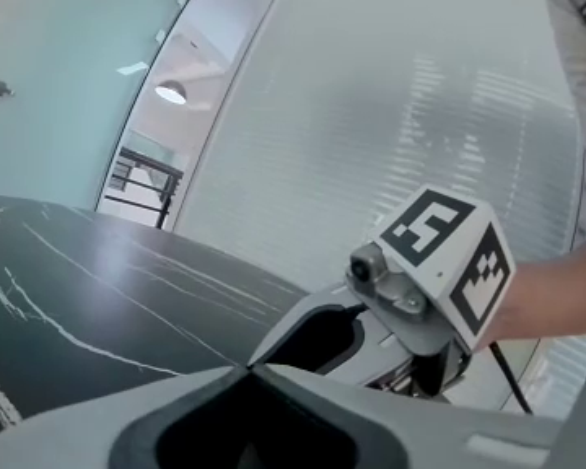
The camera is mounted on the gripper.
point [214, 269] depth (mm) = 440
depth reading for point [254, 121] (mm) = 797
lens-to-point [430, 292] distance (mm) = 124
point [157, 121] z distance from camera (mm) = 1943
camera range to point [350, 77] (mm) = 681
